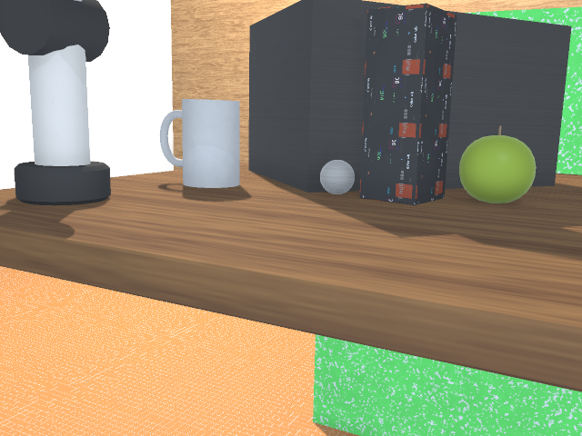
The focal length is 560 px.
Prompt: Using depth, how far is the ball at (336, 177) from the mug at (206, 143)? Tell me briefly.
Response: roughly 6.4 in

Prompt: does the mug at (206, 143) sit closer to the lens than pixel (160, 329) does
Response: yes

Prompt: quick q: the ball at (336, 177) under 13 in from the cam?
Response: no

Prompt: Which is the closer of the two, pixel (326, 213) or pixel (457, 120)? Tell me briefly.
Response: Should be pixel (326, 213).

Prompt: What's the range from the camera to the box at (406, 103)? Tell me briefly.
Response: 22.2 in.

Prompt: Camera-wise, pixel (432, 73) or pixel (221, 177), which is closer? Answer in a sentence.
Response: Pixel (432, 73) is the nearer one.

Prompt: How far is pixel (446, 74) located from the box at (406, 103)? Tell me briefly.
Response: Looks like 2.7 in.

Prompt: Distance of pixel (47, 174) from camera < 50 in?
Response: yes

